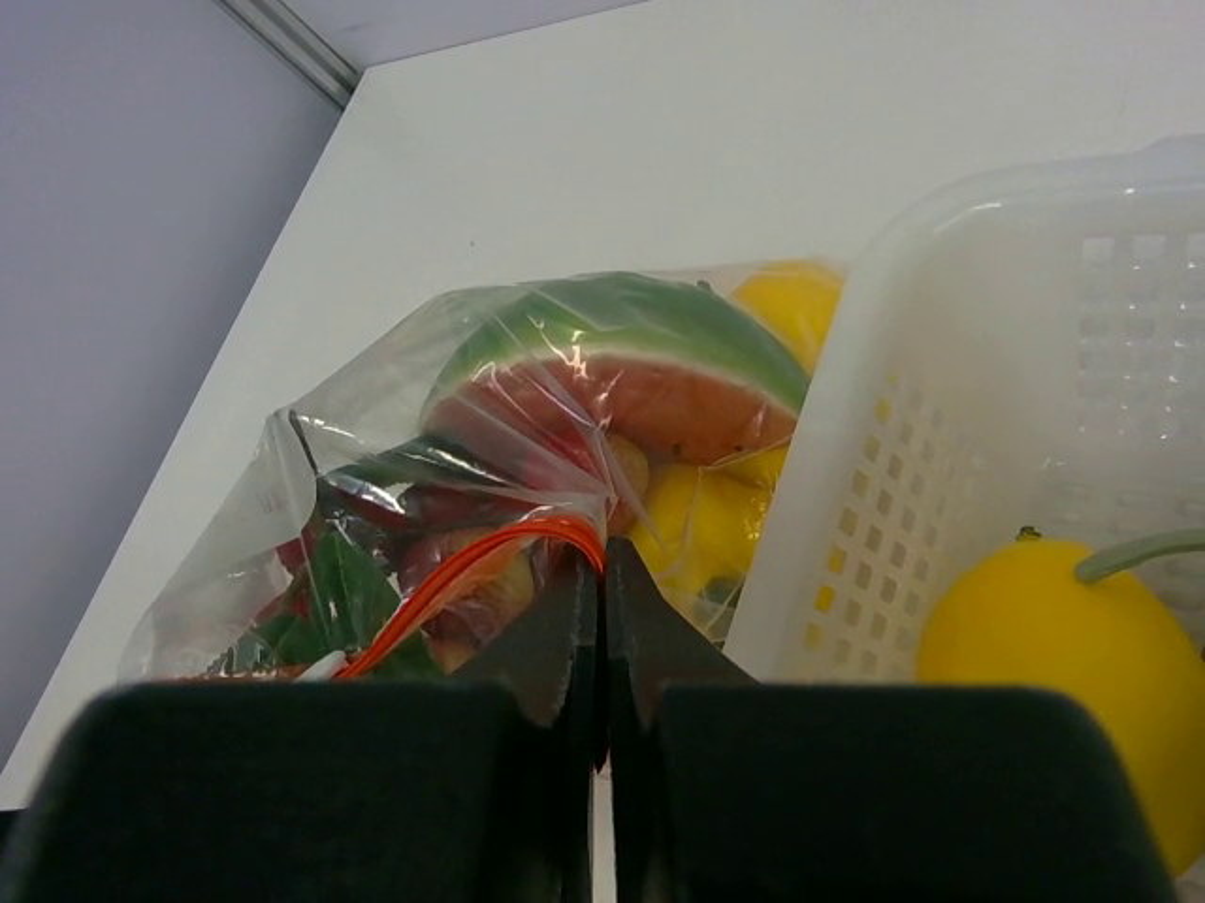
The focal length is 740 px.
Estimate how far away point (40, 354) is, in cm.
57.0
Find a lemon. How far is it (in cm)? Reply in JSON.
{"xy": [1019, 621], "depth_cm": 17.8}
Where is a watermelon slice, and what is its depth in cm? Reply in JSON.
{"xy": [646, 358], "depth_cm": 18.6}
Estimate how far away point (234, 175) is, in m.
0.65
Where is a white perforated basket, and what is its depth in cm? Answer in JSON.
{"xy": [1010, 377], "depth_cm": 21.6}
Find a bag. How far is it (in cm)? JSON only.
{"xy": [530, 422], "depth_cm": 17.5}
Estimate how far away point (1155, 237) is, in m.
0.18
